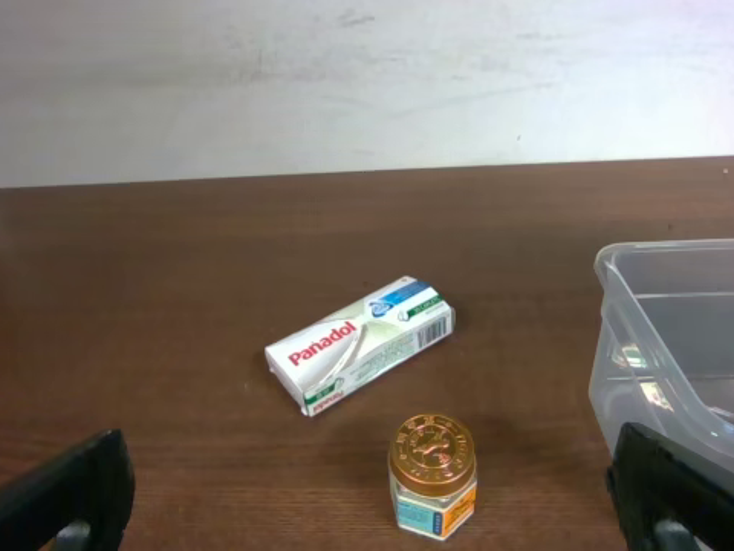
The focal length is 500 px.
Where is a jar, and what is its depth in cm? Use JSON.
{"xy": [430, 450], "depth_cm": 22.4}
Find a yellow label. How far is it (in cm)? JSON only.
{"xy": [461, 510], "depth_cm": 23.3}
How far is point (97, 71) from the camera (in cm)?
56.2
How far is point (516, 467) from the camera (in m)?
0.273
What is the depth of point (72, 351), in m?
0.373
